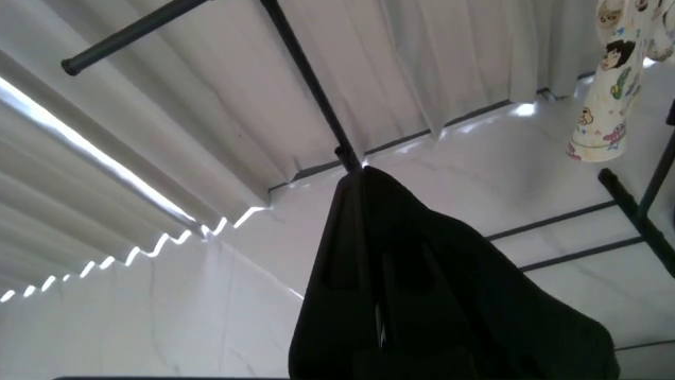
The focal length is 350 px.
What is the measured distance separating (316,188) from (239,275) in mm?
559

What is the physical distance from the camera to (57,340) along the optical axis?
1823mm

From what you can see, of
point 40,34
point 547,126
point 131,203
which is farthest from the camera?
point 131,203

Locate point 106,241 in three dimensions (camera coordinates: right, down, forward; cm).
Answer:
(-127.7, 28.5, 188.1)

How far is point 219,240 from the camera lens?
179.4cm

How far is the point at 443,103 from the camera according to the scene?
156.4 centimetres

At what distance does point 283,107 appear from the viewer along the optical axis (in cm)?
153.4

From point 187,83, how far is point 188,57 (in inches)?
4.22

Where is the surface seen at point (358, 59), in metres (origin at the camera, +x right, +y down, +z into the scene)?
(0.083, -0.522, 1.390)

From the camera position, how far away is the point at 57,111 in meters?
1.28

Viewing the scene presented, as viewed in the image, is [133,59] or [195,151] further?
[195,151]

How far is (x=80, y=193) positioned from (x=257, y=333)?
1.07 metres

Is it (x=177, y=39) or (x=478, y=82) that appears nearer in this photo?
(x=177, y=39)

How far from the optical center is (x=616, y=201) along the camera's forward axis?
115.4cm

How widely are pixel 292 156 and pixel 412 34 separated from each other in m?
0.80

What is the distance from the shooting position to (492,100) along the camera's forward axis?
1.57m

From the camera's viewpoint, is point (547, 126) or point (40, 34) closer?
point (40, 34)

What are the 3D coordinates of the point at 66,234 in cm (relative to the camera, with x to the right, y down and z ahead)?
(-143.6, 23.3, 179.5)

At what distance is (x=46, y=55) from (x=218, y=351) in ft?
4.12

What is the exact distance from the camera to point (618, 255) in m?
1.07

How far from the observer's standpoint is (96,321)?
1797mm

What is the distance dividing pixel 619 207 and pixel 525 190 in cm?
28.3

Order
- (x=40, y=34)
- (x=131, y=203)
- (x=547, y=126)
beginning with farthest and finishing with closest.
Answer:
1. (x=131, y=203)
2. (x=547, y=126)
3. (x=40, y=34)
